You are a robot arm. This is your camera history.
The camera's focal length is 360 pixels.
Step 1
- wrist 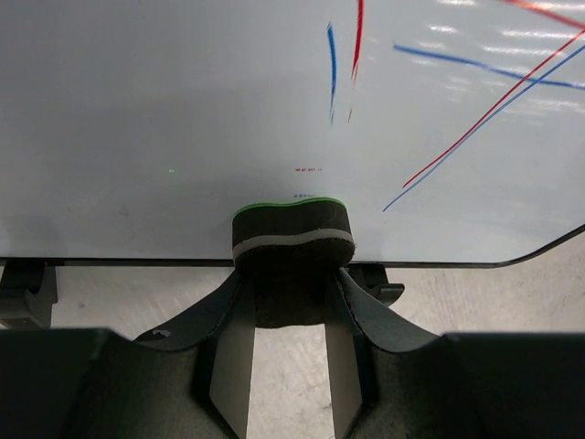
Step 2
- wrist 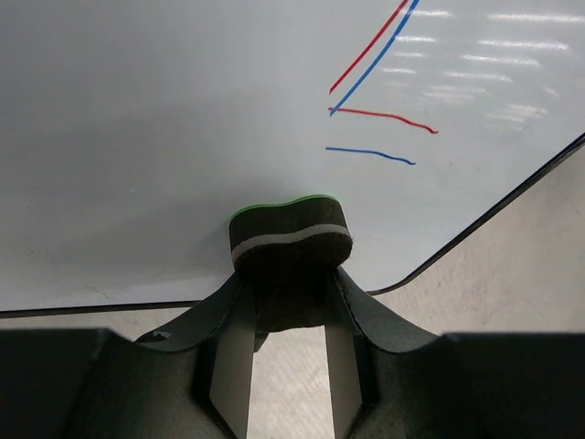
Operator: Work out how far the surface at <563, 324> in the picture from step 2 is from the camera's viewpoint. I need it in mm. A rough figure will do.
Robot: The estimated depth of the surface at <563, 324> in the picture from step 2 from the camera is 324 millimeters.
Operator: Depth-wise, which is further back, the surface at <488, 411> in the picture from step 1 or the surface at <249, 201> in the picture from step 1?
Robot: Looking at the surface at <488, 411> in the picture from step 1 and the surface at <249, 201> in the picture from step 1, the one further back is the surface at <249, 201> in the picture from step 1.
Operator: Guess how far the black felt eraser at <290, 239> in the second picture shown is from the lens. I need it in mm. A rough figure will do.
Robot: The picture puts the black felt eraser at <290, 239> in the second picture shown at a depth of 111 millimeters.
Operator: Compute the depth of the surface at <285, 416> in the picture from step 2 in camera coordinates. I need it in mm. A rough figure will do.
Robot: Along the camera's viewing axis, the surface at <285, 416> in the picture from step 2 is 226 millimeters out.
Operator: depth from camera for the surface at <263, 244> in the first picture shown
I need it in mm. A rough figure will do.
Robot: From the lens, the surface at <263, 244> in the first picture shown is about 113 millimeters away.
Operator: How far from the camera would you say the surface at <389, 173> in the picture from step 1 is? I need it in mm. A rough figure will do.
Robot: The picture puts the surface at <389, 173> in the picture from step 1 at a depth of 116 millimeters.
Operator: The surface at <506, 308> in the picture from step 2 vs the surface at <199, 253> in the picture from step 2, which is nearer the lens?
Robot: In the comparison between the surface at <506, 308> in the picture from step 2 and the surface at <199, 253> in the picture from step 2, the closer to the camera is the surface at <199, 253> in the picture from step 2.
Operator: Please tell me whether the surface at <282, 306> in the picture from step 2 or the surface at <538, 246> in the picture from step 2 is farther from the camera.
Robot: Between the surface at <282, 306> in the picture from step 2 and the surface at <538, 246> in the picture from step 2, the more distant from the lens is the surface at <538, 246> in the picture from step 2.
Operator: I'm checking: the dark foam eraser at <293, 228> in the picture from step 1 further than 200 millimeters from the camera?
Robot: no
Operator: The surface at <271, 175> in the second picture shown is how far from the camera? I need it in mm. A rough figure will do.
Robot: Relative to the camera, the surface at <271, 175> in the second picture shown sits at a depth of 112 millimeters.
